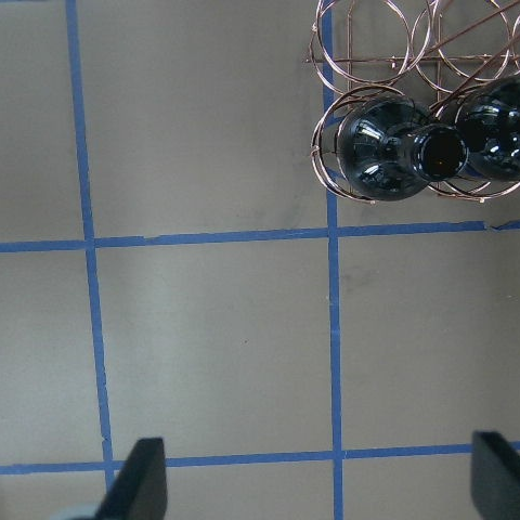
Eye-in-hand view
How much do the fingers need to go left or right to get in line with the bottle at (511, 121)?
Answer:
About 13.8 cm to the right.
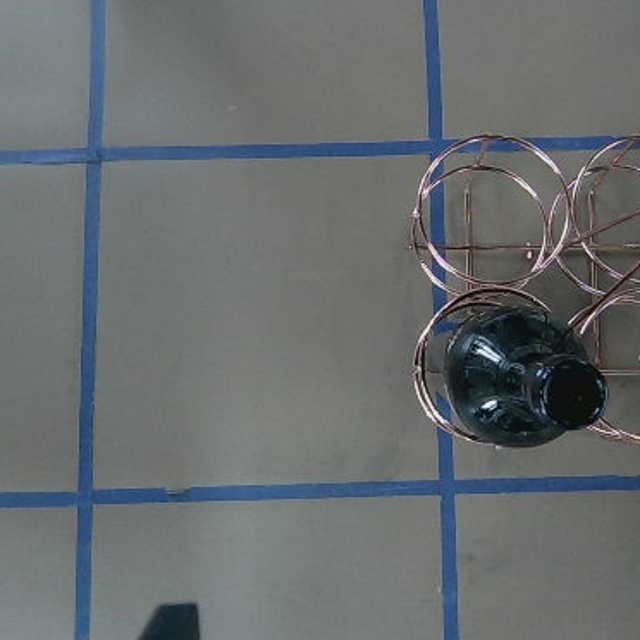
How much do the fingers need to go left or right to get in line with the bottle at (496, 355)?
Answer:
About 4.3 cm to the right.
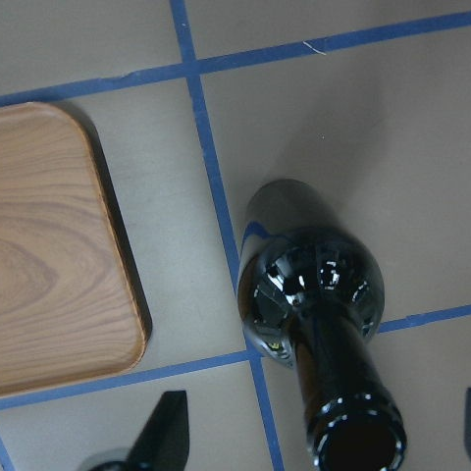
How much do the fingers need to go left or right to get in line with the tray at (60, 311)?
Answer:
About 20.1 cm to the left.
